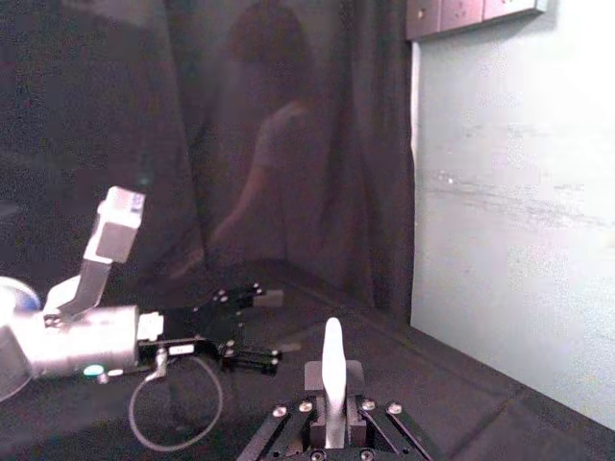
The estimated depth of the spot at 168,138 from the camera is 70 cm.
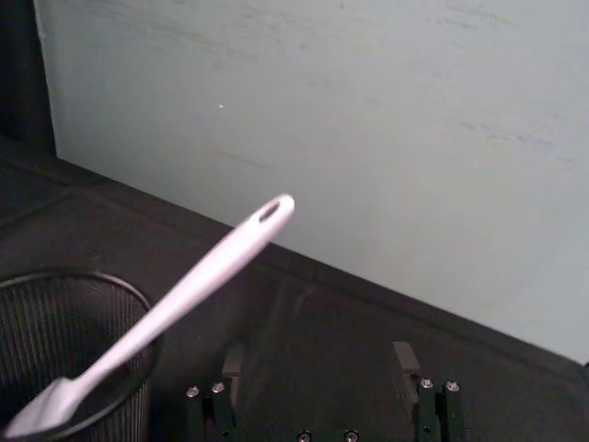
The estimated depth of the spoon located at 198,276 from the camera is 15 cm.
